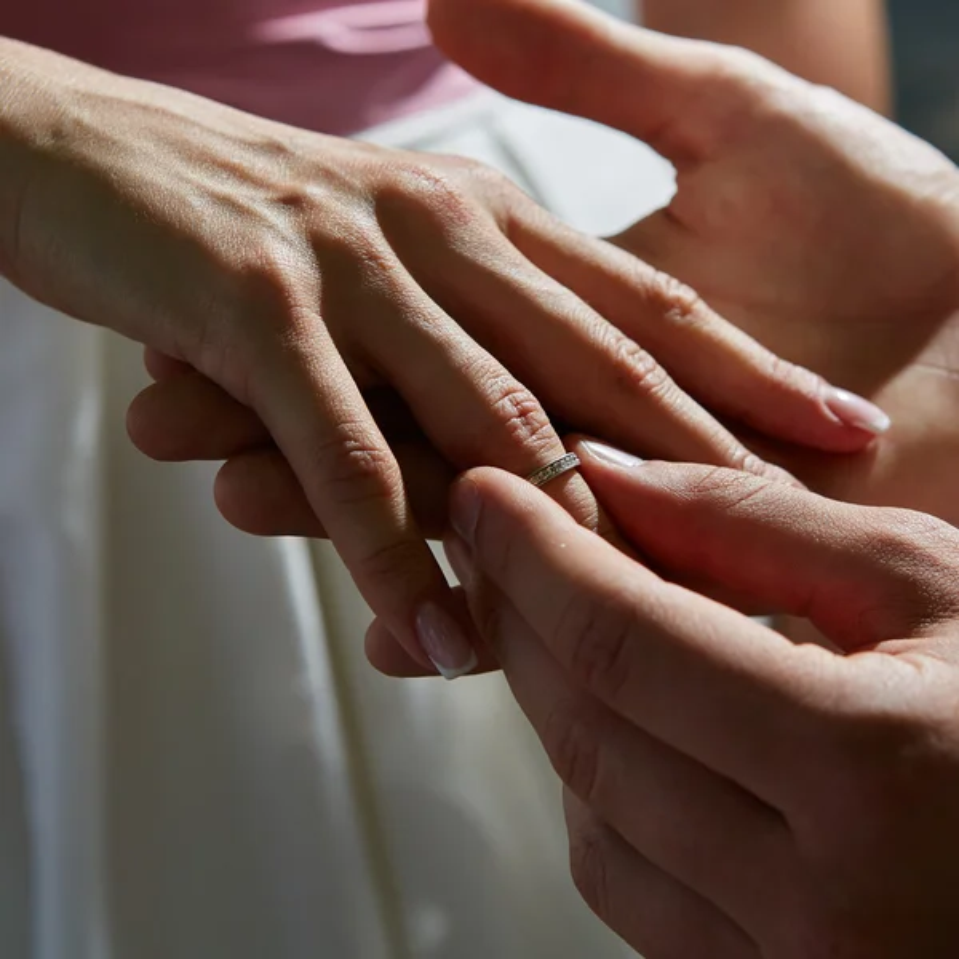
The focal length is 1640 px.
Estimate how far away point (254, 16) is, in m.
0.459
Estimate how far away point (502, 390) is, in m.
0.359
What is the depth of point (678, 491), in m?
0.345
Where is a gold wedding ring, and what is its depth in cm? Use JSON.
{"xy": [553, 470], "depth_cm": 35.7}
